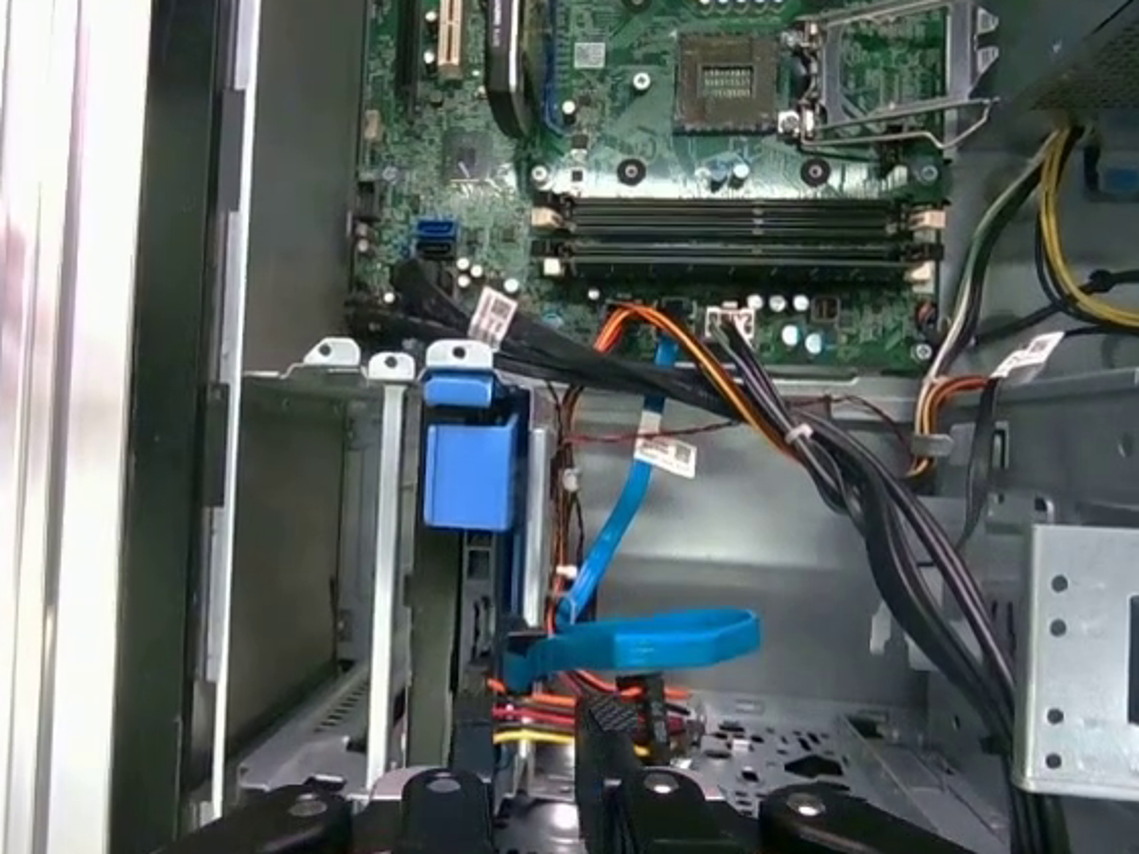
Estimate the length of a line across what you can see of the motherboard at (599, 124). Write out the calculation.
Physical size ~ 24.7 cm
Endpoints: (364, 108), (947, 149)
Size in the image = sqrt((947 - 364)**2 + (149 - 108)**2) = 584 px
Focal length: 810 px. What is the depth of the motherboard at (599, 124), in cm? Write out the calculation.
Distance from the camera = focal length * physical size / size in the image = 810 * 24.7 / 584 = 34.3 cm
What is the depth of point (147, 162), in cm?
20.7
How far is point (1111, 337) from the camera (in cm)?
30.7
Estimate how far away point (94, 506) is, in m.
0.40
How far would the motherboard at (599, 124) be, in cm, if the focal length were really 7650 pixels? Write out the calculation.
Distance from the camera = focal length * physical size / size in the image = 7650 * 24.7 / 584 = 323.6 cm
